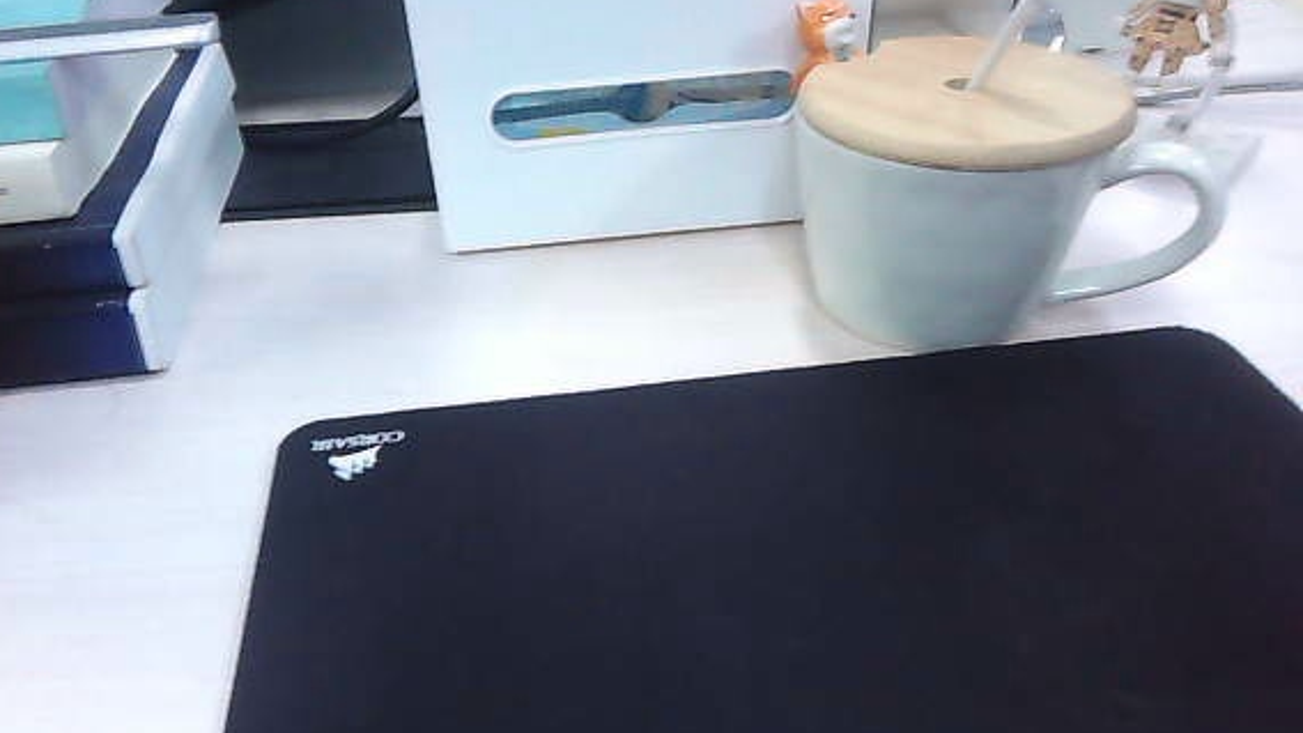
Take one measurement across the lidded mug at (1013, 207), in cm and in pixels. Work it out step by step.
Real size ~ 8.8 cm
Edges: (1001, 60), (1024, 321)
Size in pixels = sqrt((1024 - 1001)**2 + (321 - 60)**2) = 262 px
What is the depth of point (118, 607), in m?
0.286
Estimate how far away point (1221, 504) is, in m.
0.288
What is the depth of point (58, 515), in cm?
31.8
